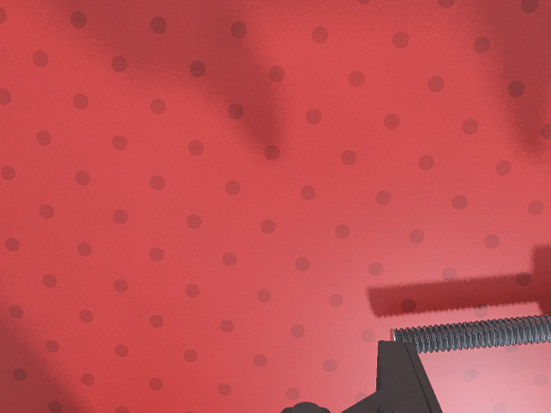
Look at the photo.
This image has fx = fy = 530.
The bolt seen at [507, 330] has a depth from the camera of 14.7 cm.
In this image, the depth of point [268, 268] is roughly 15.9 cm.
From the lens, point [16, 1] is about 14.3 cm away.
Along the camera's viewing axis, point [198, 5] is 14.2 cm out.
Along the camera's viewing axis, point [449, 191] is 15.1 cm out.
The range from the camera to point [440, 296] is 15.9 cm.
